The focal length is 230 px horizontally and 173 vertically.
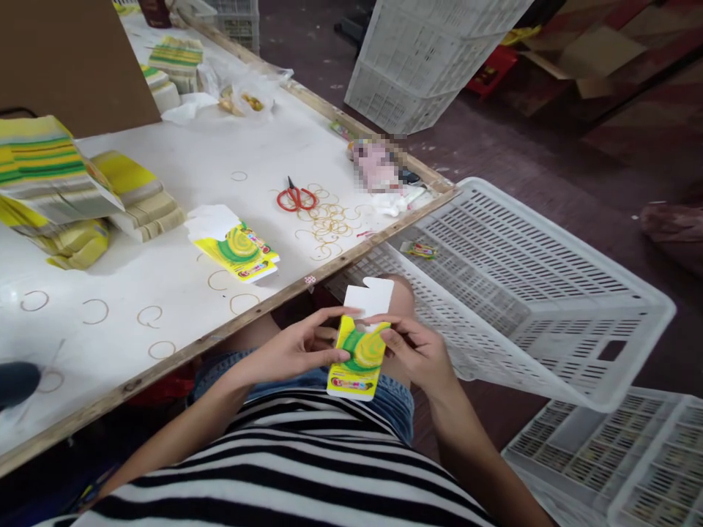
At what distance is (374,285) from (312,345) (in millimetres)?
124

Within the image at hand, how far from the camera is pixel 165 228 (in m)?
0.343

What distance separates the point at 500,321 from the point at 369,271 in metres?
0.545

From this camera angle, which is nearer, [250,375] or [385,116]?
[250,375]

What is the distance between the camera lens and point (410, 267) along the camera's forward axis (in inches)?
21.41

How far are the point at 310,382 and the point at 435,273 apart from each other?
2.211 ft

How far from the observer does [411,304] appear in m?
0.517

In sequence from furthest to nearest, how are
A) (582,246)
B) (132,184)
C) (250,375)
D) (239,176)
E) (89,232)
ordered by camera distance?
(582,246), (239,176), (132,184), (89,232), (250,375)

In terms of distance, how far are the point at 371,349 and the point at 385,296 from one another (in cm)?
8.3

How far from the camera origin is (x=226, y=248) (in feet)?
1.020

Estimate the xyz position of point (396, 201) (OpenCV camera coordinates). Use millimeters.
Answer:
(87, -169, 520)

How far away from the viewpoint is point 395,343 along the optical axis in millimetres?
272

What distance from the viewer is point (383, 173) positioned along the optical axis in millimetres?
568

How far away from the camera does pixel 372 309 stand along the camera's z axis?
0.988 ft

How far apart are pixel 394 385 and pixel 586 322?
2.255 feet

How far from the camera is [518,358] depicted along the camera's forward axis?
21.20 inches

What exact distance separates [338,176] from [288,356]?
18.97 inches

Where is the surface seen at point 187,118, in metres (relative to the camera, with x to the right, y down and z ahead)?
(-0.368, -0.437, 0.470)

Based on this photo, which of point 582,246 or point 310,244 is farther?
point 582,246

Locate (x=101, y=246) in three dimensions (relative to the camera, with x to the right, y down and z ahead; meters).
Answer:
(-0.391, -0.037, 0.294)

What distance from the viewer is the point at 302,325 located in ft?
0.846

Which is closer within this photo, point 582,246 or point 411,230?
point 582,246

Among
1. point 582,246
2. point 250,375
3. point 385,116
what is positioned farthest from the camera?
point 385,116
